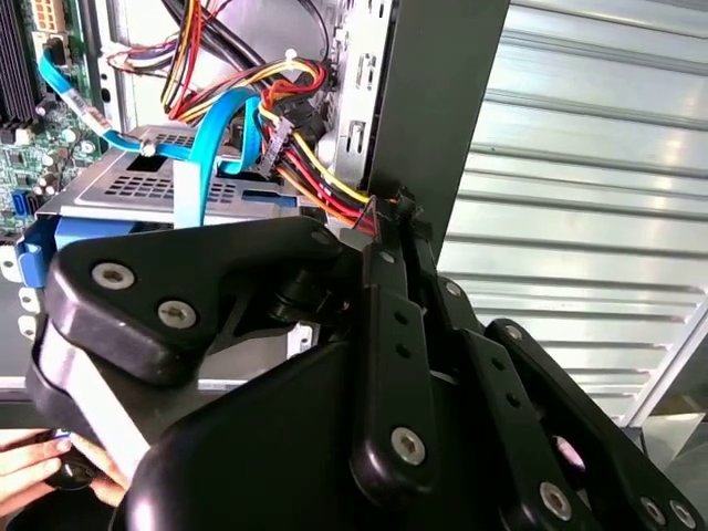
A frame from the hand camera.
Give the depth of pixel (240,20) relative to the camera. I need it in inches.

Close to 10.9 in.

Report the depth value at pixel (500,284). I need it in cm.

Roughly 42.3 cm.

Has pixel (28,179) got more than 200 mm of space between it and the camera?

Yes

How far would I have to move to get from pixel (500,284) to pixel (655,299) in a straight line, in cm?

I get 18.2 cm.

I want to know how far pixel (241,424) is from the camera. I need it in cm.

It's about 6.3 cm away.

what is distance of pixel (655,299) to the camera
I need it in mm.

Pixel (655,299) sits about 459 mm away.

